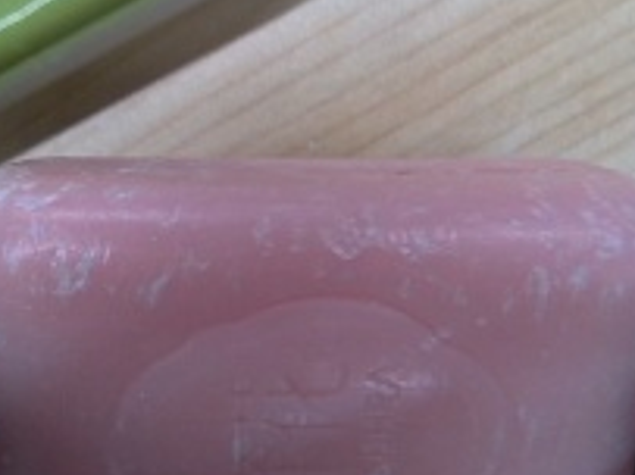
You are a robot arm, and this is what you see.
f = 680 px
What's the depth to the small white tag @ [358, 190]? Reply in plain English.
I don't see the small white tag anywhere in the frame.

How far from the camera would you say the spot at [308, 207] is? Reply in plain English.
Maybe 6.1 cm.

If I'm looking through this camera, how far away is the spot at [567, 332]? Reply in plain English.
Depth: 6.6 cm.

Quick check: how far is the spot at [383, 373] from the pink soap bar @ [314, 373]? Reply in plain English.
~0.6 cm

